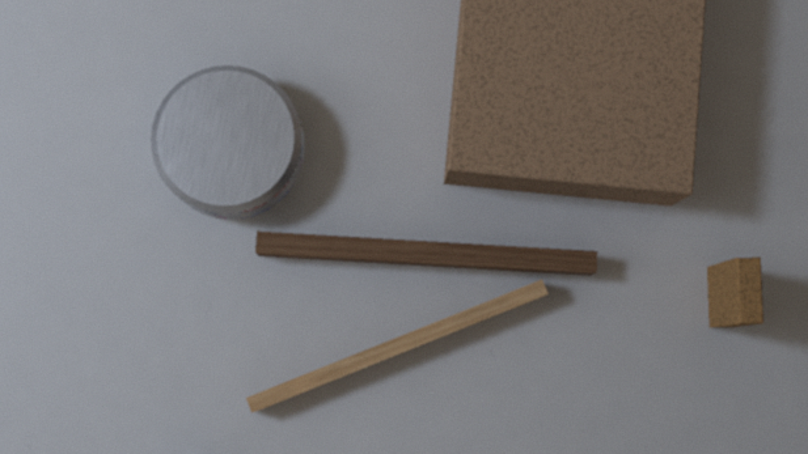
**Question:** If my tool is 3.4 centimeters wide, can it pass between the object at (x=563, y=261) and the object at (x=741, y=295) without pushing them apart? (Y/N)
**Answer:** Y

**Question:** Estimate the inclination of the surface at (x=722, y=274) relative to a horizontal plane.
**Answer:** ~90 degrees

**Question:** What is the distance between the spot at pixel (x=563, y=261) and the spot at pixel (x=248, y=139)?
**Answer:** ~19.0 centimeters

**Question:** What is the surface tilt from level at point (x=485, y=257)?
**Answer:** ~0 degrees

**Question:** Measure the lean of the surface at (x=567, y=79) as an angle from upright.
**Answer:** ~90 degrees

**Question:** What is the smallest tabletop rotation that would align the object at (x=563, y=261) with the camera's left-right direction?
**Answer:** ~3 degrees

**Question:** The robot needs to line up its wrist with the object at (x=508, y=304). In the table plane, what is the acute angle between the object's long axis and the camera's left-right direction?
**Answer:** ~22 degrees

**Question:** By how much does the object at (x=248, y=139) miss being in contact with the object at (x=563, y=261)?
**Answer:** ~1.1 centimeters

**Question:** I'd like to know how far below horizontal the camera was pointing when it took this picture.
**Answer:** ~83 degrees

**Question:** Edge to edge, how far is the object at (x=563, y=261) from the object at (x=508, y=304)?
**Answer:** ~0.5 centimeters

